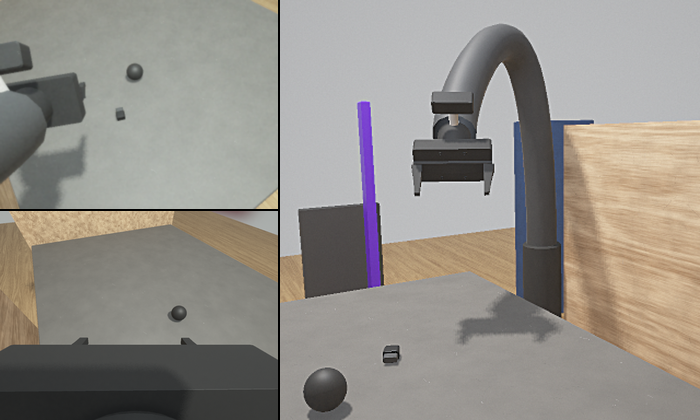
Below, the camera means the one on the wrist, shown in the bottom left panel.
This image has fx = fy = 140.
Relative to the camera, the spot at pixel column 202, row 279 sits at a depth of 52.8 cm.
The segment joining the ball located at column 179, row 313 and the spot at pixel column 1, row 293 has a length of 92.8 cm.
Between the ball located at column 179, row 313 and the spot at pixel column 103, row 253, the more distant from the lens is the spot at pixel column 103, row 253.
The spot at pixel column 1, row 293 sits 72.8 cm from the camera.
The estimated depth of the spot at pixel column 30, row 262 from the camera is 209.8 cm.
Measured from the camera, the spot at pixel column 145, row 289 is 47.7 cm away.
The scene depth at the spot at pixel column 207, row 247 is 71.4 cm.
Measured from the camera, the spot at pixel column 242, row 308 is 43.6 cm away.
